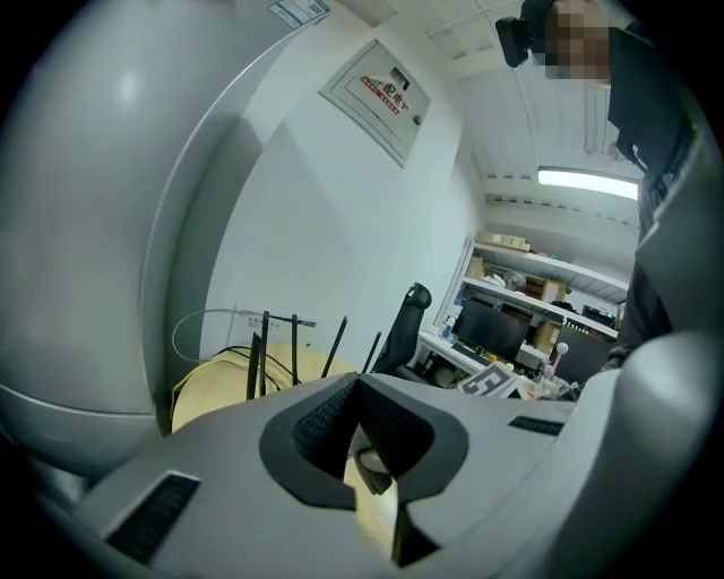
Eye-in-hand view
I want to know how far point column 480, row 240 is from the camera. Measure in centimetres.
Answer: About 163.9 centimetres
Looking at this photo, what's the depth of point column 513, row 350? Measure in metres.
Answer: About 1.132 metres
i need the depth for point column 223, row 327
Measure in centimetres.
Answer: About 46.7 centimetres
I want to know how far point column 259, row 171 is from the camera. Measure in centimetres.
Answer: About 39.7 centimetres
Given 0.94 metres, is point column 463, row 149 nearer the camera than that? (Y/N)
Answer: N
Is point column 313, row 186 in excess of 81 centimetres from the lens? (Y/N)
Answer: N
